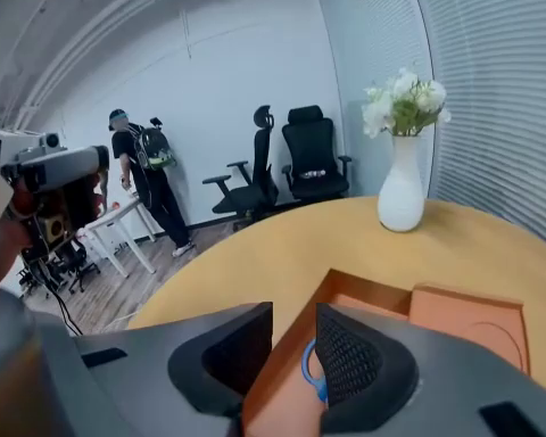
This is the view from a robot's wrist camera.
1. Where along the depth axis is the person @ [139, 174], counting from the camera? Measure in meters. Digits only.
1.54
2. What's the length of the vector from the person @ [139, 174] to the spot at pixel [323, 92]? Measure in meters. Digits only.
2.07
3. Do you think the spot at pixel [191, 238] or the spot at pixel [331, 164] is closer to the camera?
spot at pixel [331, 164]
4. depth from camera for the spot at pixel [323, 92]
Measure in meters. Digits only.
1.48
